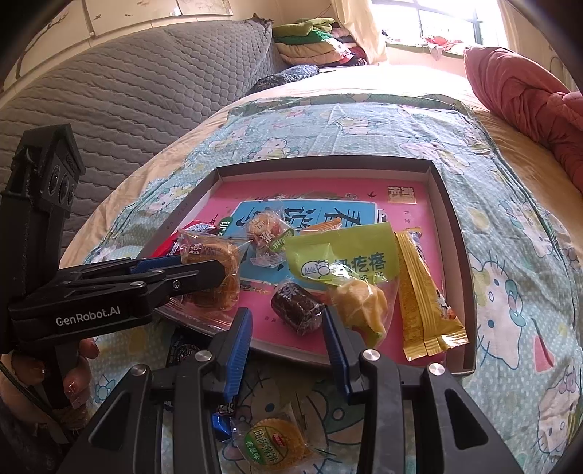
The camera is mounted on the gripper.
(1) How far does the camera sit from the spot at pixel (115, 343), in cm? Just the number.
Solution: 16.9
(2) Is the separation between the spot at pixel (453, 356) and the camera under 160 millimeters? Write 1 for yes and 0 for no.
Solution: 1
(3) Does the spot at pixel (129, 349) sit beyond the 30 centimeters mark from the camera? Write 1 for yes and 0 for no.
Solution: 0
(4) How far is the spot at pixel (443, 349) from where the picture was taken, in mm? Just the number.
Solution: 91
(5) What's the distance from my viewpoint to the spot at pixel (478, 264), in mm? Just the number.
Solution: 142
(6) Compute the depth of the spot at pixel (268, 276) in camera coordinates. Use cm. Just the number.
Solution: 18.5
